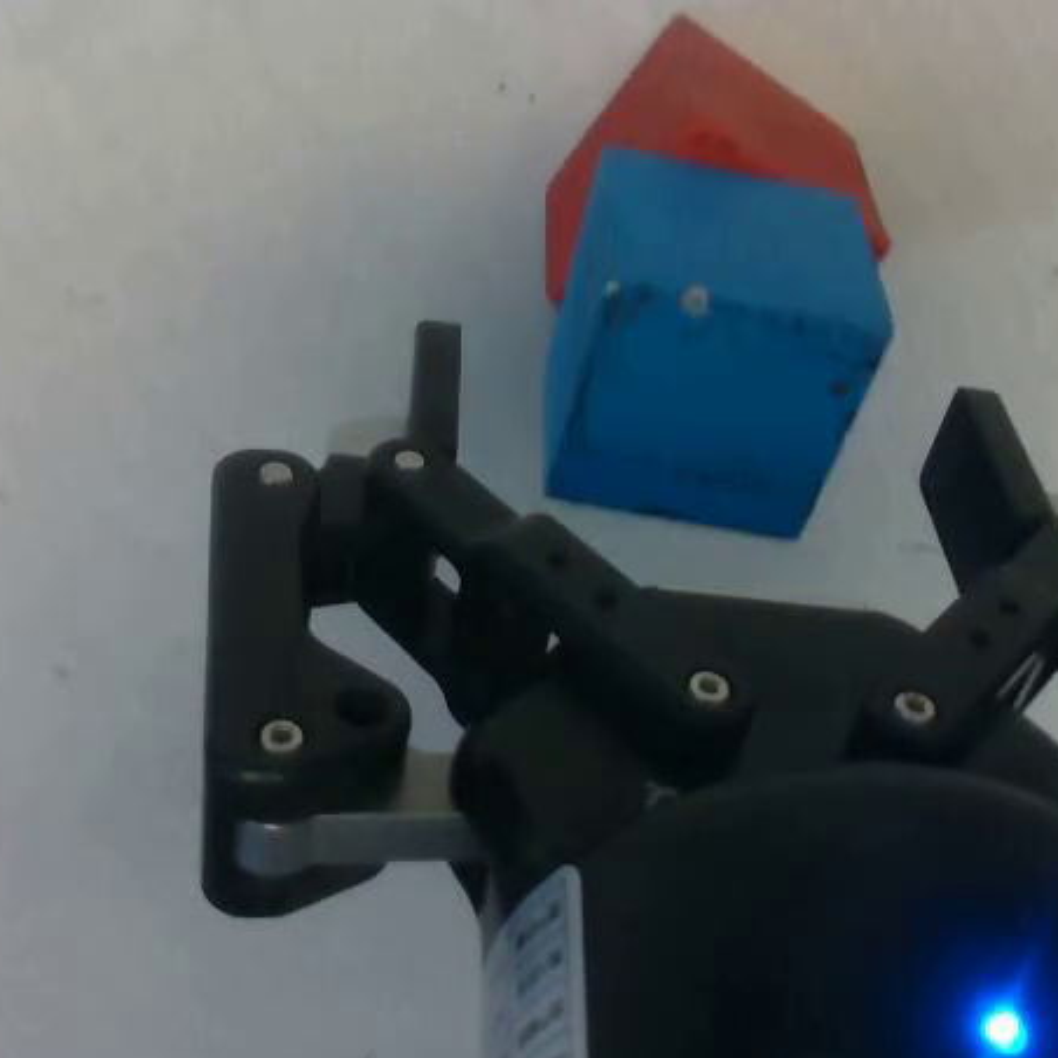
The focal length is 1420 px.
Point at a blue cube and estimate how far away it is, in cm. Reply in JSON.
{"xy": [722, 338], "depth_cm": 23.4}
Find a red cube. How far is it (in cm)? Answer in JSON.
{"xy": [696, 104], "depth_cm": 26.6}
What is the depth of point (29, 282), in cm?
34.4
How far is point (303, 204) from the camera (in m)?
0.329
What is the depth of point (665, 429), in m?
0.248
